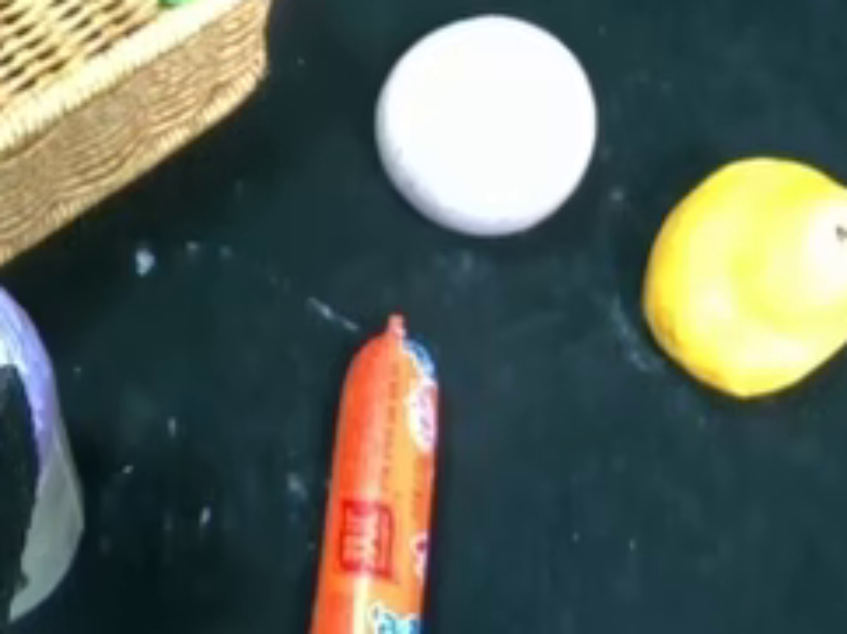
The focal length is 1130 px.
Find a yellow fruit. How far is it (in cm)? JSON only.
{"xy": [768, 271], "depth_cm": 32.2}
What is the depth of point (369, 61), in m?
0.381
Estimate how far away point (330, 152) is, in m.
0.368
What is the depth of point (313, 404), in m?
0.343
